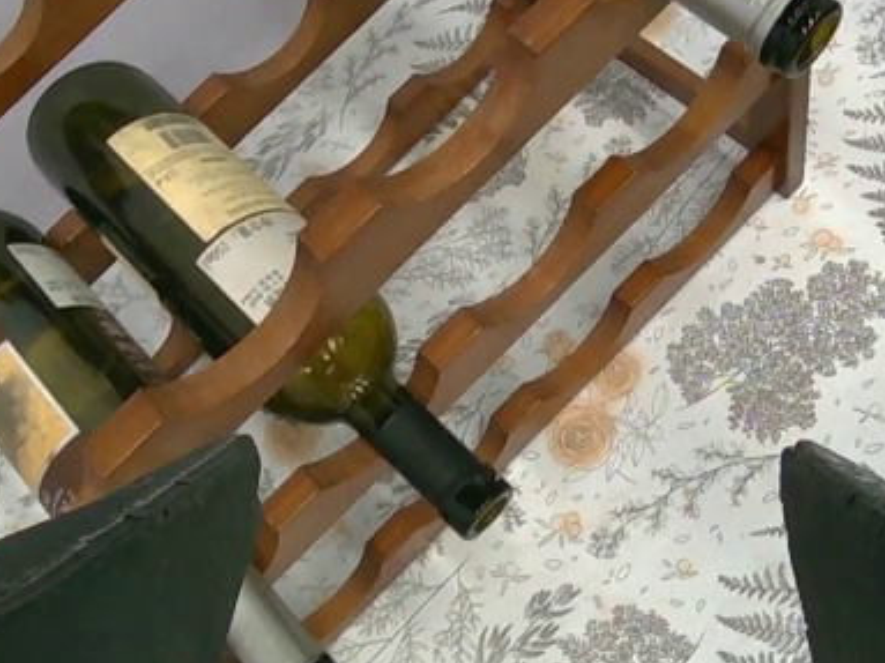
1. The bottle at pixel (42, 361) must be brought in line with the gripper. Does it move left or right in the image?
right
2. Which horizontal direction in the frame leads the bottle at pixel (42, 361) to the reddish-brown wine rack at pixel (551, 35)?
right
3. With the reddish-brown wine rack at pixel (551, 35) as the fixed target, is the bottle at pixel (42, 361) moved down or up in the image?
up
